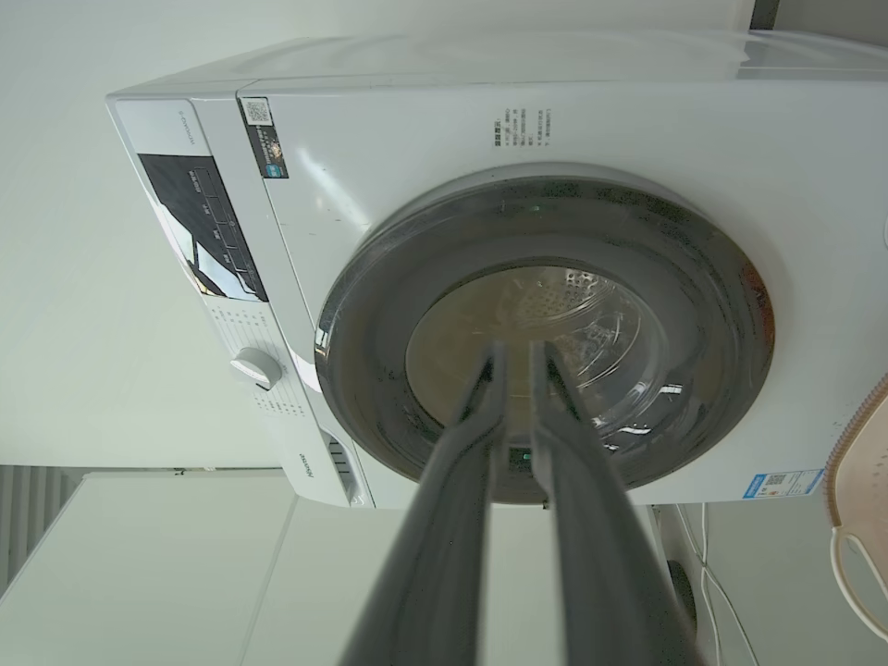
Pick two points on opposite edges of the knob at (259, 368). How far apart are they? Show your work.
Physical size ≈ 5.2 cm
Edge pixels: (240, 351), (275, 383)
Size in pixels = sqrt((275 - 240)^2 + (383 - 351)^2) = 47 px
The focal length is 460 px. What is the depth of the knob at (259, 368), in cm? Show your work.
Depth = focal length * physical size / size in pixels = 460 * 5.2 / 47 = 50.9 cm
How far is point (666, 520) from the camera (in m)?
1.51
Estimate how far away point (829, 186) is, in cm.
41.1
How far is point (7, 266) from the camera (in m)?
1.03
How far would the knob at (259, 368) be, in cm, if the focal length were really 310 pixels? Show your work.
Depth = focal length * physical size / size in pixels = 310 * 5.2 / 47 = 34.3 cm
